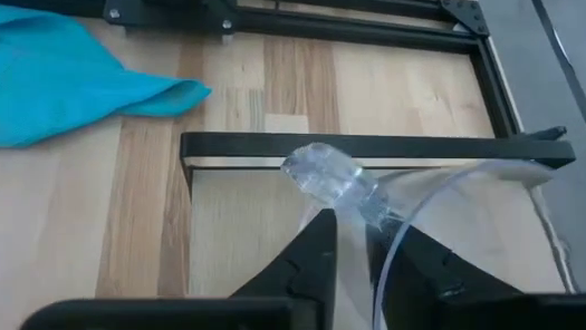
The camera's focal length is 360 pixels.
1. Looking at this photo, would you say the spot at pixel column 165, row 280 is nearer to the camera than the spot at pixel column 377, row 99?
Yes.
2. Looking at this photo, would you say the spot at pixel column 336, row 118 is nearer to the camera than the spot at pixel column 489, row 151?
No.
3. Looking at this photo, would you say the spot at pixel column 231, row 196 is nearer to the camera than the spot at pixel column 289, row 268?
No.
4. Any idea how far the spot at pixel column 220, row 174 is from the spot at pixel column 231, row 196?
0.013 m.
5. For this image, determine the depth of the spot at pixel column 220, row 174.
0.181 m.
